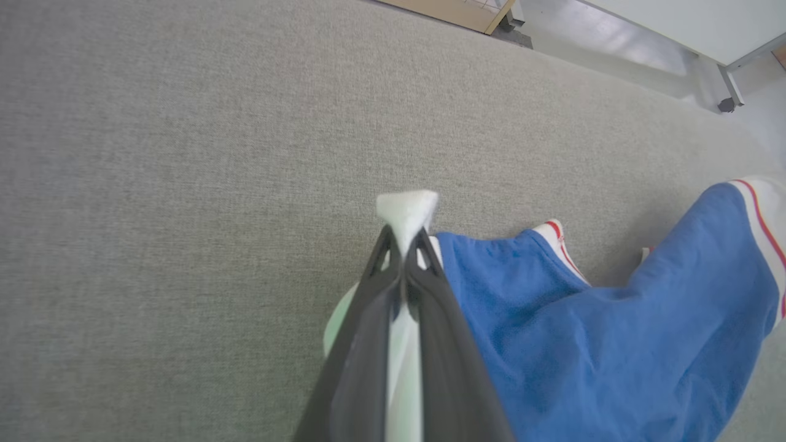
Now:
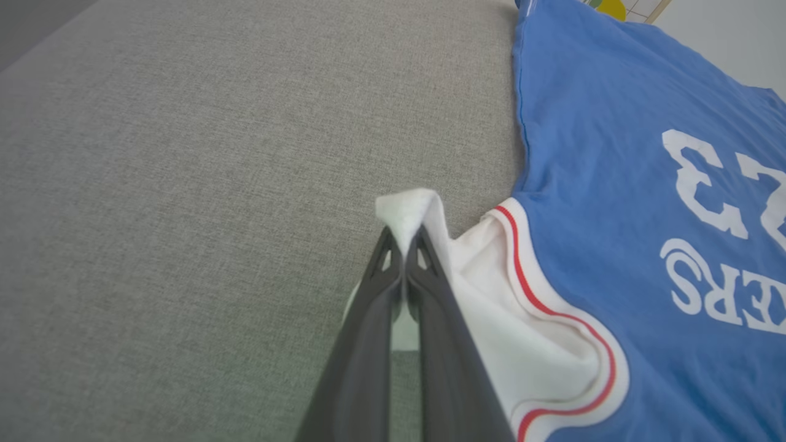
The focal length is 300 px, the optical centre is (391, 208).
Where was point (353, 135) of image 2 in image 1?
[150, 394]
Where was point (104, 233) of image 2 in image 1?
out of view
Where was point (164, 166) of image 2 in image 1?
out of view
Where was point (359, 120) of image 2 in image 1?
[154, 365]
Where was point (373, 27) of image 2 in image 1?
[150, 157]
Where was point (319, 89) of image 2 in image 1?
[82, 323]
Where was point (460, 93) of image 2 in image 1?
[297, 258]
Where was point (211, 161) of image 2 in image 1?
out of view
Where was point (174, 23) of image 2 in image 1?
out of view
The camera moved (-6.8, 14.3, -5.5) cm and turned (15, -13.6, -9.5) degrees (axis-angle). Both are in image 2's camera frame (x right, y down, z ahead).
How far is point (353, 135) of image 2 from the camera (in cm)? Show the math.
In image 1: (150, 394)
Lens distortion: too large to triangulate
Estimated depth ~ 18.0 cm
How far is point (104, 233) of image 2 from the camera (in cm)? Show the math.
In image 1: out of view, so can't triangulate
Estimated depth ~ 14.0 cm
